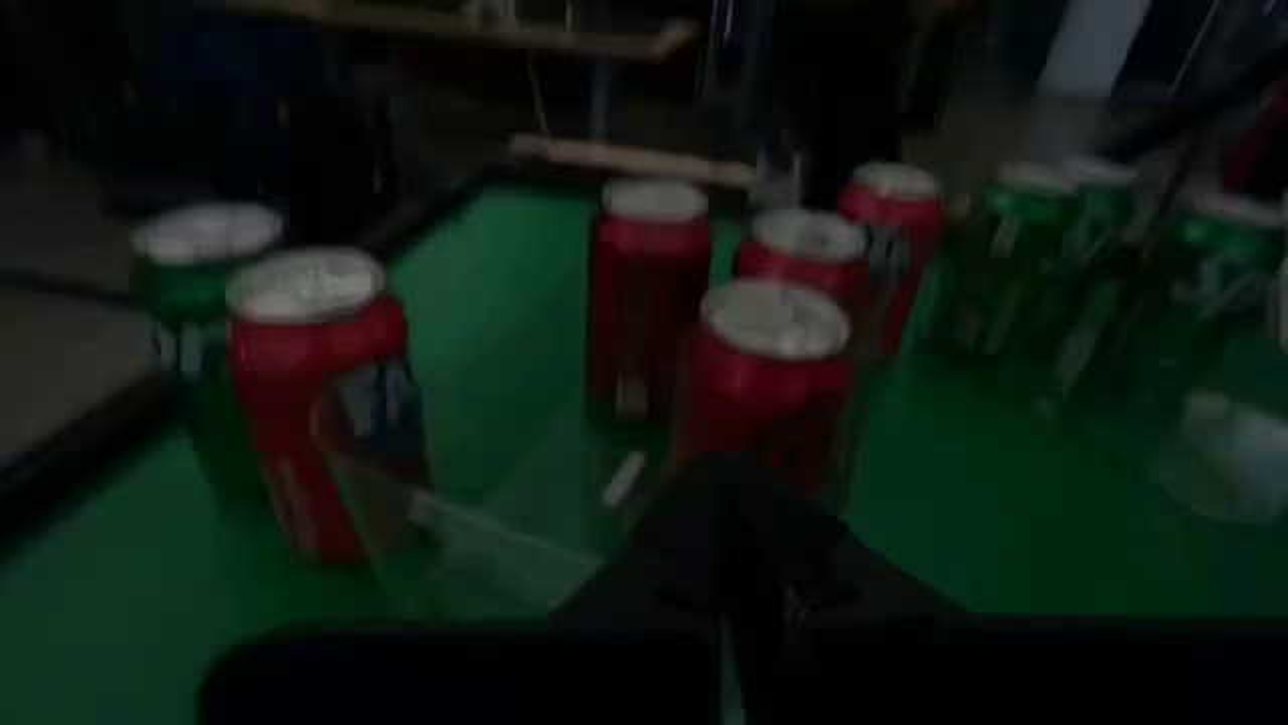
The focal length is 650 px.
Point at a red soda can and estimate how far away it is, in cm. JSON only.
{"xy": [318, 365], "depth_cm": 23.0}
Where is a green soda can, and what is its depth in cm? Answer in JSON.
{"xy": [198, 240], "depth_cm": 26.4}
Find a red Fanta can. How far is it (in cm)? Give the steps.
Pixel: (801, 248)
Endpoints: (751, 232), (865, 272)
Span in pixels = √((865 - 751)² + (272 - 232)²) = 121 px
True span ≈ 5.5 cm
Depth = focal length · true span / span in pixels = 650 · 5.5 / 121 = 29.5 cm
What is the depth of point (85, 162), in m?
3.001
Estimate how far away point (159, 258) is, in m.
0.254
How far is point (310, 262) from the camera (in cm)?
25.8
